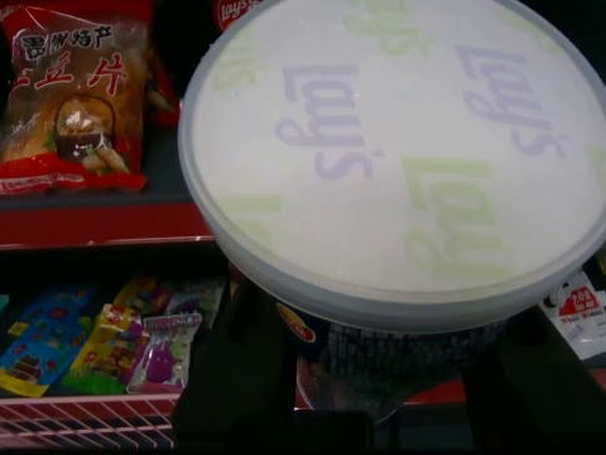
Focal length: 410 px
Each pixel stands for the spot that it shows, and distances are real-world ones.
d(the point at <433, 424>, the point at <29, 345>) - 868 mm
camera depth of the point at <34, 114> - 461 mm
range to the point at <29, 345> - 787 mm
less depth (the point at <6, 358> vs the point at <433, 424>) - the point at <6, 358>
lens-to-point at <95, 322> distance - 823 mm
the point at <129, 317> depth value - 799 mm
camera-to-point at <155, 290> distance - 847 mm
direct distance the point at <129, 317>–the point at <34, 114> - 445 mm
